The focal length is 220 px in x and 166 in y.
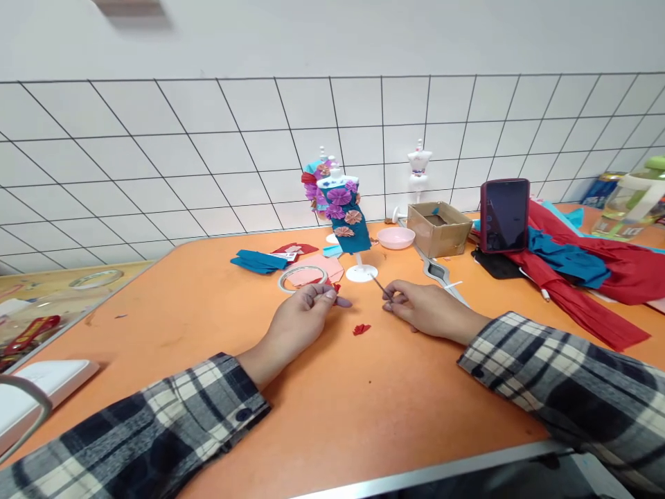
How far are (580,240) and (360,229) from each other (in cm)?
40.6

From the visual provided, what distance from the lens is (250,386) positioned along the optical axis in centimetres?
21.8

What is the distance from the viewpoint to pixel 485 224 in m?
0.34

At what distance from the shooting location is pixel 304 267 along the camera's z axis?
0.46 meters

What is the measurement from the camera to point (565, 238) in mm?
328

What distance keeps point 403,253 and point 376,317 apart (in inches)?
8.37

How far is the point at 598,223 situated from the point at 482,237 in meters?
0.34

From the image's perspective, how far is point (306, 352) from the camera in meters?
0.29

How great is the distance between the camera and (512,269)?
34.1 centimetres

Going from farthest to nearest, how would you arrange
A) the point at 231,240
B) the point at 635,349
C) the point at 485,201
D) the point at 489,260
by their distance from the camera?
the point at 231,240 → the point at 489,260 → the point at 485,201 → the point at 635,349

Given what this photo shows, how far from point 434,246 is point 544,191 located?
2.142 feet

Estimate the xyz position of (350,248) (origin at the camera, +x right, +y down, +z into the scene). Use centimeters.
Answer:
(3.1, -0.3, 35.5)

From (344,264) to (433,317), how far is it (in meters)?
0.26

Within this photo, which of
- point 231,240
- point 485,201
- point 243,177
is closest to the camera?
point 485,201

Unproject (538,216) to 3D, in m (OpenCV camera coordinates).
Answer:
(0.432, -0.093, 0.380)

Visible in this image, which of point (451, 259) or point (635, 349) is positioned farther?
point (451, 259)

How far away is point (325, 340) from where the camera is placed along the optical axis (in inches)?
11.91

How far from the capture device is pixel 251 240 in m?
0.63

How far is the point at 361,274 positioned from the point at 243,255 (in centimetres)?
24.5

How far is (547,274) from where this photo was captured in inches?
10.77

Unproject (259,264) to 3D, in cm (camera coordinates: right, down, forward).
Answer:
(-14.1, 4.1, 47.2)

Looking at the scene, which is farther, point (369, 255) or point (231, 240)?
point (231, 240)
